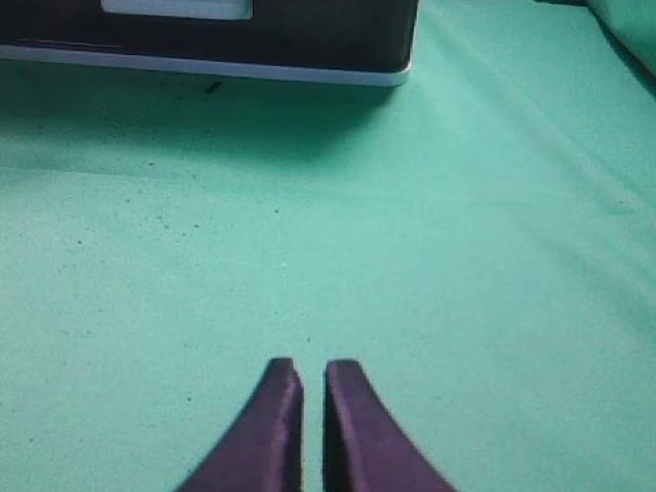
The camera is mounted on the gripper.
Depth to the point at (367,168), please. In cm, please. approximately 41.2 centimetres
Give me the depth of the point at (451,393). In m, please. approximately 0.296 metres
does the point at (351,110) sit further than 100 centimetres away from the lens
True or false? false
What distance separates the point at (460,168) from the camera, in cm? approximately 41.7 centimetres
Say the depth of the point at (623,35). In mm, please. approximately 553 millimetres
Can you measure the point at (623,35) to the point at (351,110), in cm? approximately 26.1 centimetres
